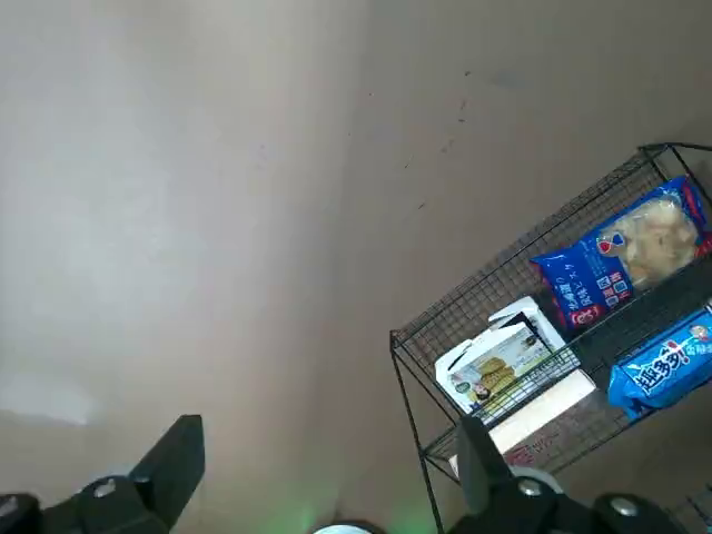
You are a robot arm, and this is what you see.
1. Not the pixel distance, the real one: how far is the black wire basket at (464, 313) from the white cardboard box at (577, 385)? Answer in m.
0.206 m
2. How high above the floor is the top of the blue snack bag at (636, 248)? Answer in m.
0.054 m
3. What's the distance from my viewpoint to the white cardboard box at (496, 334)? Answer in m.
0.536 m
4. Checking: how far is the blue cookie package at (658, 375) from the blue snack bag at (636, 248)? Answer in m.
0.190 m
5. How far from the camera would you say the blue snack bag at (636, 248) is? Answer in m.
0.509 m
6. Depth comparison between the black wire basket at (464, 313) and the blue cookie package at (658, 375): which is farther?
the black wire basket
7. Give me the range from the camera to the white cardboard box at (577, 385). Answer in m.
0.394 m
